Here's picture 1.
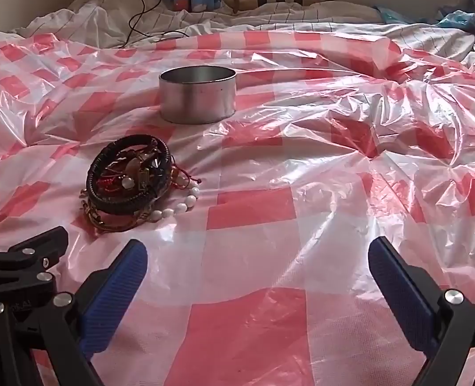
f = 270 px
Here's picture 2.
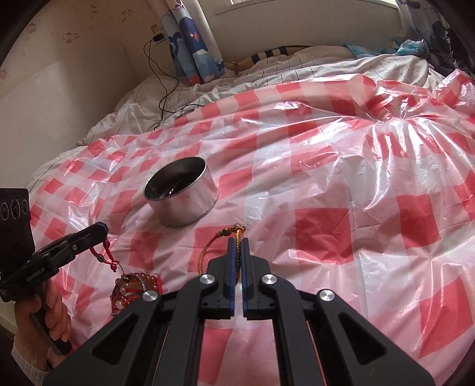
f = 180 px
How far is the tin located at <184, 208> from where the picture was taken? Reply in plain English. The distance between the lens and the tin located at <184, 208> is 217 mm.
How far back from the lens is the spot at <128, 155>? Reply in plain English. Along the camera's viewing axis, the spot at <128, 155> is 512 mm out.
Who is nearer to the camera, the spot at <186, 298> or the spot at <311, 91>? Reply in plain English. Between the spot at <186, 298> and the spot at <311, 91>, the one more in the foreground is the spot at <186, 298>.
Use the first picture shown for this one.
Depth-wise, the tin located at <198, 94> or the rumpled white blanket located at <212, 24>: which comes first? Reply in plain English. Comparing the tin located at <198, 94> with the rumpled white blanket located at <212, 24>, the nearer to the camera is the tin.
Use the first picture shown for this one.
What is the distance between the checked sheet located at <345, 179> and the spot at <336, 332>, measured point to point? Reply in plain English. The vector from the checked sheet located at <345, 179> to the spot at <336, 332> has a length of 124 mm.
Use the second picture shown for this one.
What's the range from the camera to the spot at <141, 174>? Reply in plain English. The z-distance from the camera to the spot at <141, 174> is 353 mm.
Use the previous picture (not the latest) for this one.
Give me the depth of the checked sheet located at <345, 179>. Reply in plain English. In camera coordinates, the checked sheet located at <345, 179> has a depth of 198 mm.
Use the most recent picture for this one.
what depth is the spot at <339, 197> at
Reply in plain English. The photo places the spot at <339, 197> at a depth of 161 mm.
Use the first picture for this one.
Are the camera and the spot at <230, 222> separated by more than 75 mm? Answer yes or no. Yes.
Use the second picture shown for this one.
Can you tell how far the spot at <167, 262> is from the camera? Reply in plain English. The distance between the camera and the spot at <167, 262> comes out to 190 mm.
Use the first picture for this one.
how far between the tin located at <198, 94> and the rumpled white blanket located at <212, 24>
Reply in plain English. A straight line from the tin located at <198, 94> to the rumpled white blanket located at <212, 24> would be 640 mm long.
